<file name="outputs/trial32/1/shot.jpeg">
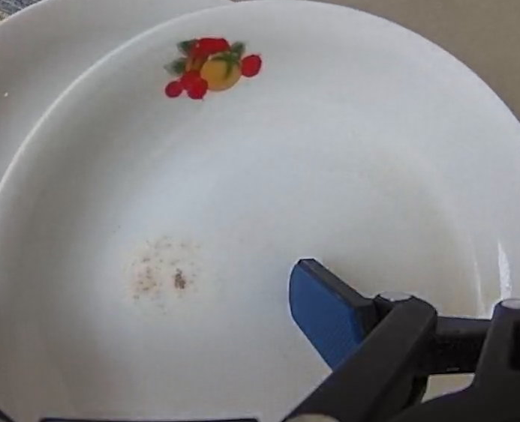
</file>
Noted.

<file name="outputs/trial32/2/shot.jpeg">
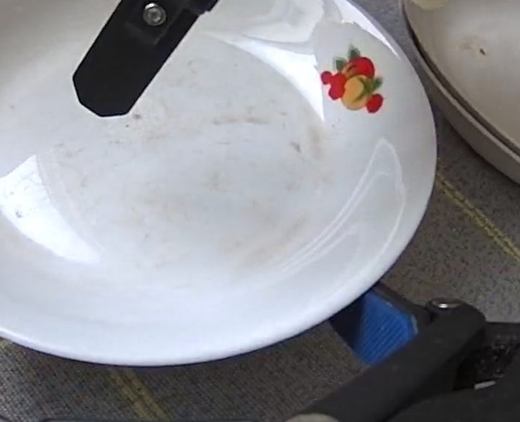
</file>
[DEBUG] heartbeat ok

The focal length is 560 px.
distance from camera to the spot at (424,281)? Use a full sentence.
The estimated depth of the spot at (424,281) from the camera is 20.3 centimetres.
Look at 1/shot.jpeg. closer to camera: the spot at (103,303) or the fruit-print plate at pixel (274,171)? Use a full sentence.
In the comparison between the spot at (103,303) and the fruit-print plate at pixel (274,171), the closer to the camera is the spot at (103,303).
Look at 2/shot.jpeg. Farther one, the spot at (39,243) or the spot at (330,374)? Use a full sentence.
Of the spot at (39,243) and the spot at (330,374), the one farther from the camera is the spot at (330,374).
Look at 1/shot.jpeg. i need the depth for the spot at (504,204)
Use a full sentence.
The camera is separated from the spot at (504,204) by 17.2 centimetres.
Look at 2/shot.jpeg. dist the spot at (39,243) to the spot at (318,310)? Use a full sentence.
The 3D distance between the spot at (39,243) and the spot at (318,310) comes to 8.3 centimetres.
